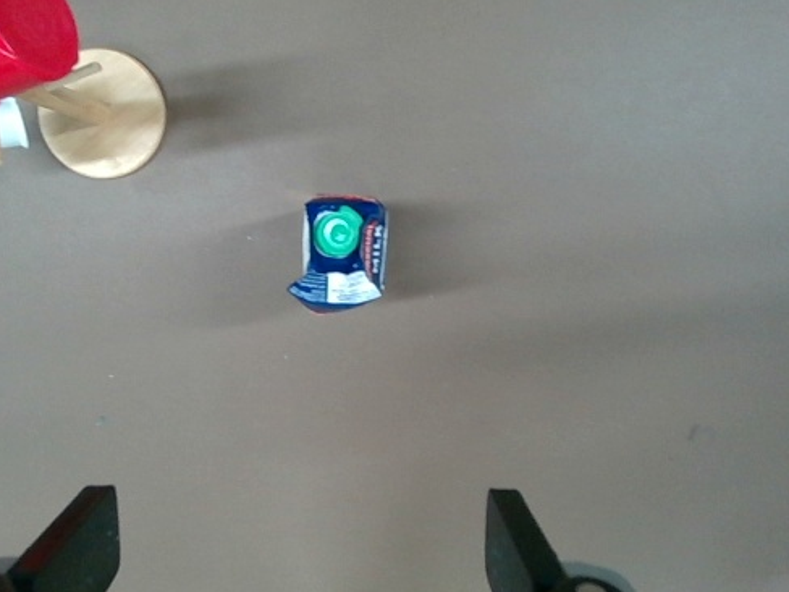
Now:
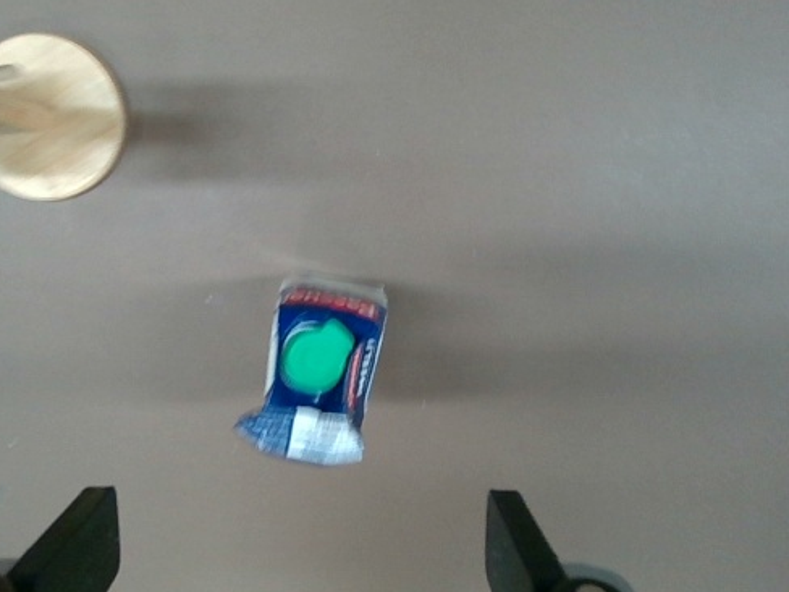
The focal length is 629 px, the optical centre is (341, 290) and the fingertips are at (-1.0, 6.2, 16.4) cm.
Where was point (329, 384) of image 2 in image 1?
[349, 249]
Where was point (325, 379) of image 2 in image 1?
[347, 245]
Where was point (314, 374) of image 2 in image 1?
[338, 243]
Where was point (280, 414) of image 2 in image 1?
[318, 276]
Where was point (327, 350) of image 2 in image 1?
[344, 225]
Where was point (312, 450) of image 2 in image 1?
[345, 296]
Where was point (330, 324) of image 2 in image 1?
[344, 208]
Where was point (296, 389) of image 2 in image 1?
[327, 254]
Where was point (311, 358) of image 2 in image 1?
[334, 232]
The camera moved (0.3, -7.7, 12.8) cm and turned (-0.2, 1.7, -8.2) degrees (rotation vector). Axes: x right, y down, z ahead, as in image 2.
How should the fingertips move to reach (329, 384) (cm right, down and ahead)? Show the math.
Match in image 1: (349, 249)
Lens distortion: small
Corrected for the turn = (349, 249) rotated by (0.2, -1.7, 8.2) degrees = (336, 247)
Shift in y = 247 - 384 = -137 px
Pixels from centre = 247 - 290 = -43 px
Depth = (focal length * move down - pixels from centre * move ahead) / shift = (629 * (-7.7) - (-43) * 12.8) / (-137) = (-4843.3 - (-550.4)) / (-137) = -4292.9 / (-137) = 31.3 cm
Right of the camera = (x - centre x) * depth / focal length = (329 - 341) * 31.3 / 629 = -0.6 cm
Down from the camera = (y - centre y) * depth / focal length = (384 - 290) * 31.3 / 629 = 4.7 cm
Offset = (right, down, depth) - fingertips = (-0.6, 4.7, 31.3) - (-1.0, 6.2, 16.4) = (0.4, -1.5, 14.9) cm
If I closed now, would that point be between the fingertips? no
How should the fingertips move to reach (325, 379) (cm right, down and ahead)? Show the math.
Match in image 1: (347, 245)
Lens distortion: small
Corrected for the turn = (347, 245) rotated by (0.2, -1.7, 8.2) degrees = (335, 243)
Shift in y = 243 - 379 = -136 px
Pixels from centre = 243 - 290 = -47 px
Depth = (focal length * move down - pixels from centre * move ahead) / shift = (629 * (-7.7) - (-47) * 12.8) / (-136) = (-4843.3 - (-601.6)) / (-136) = -4241.7 / (-136) = 31.2 cm
Right of the camera = (x - centre x) * depth / focal length = (325 - 341) * 31.2 / 629 = -0.8 cm
Down from the camera = (y - centre y) * depth / focal length = (379 - 290) * 31.2 / 629 = 4.4 cm
Offset = (right, down, depth) - fingertips = (-0.8, 4.4, 31.2) - (-1.0, 6.2, 16.4) = (0.2, -1.8, 14.8) cm
If I closed now, would that point be between the fingertips? no
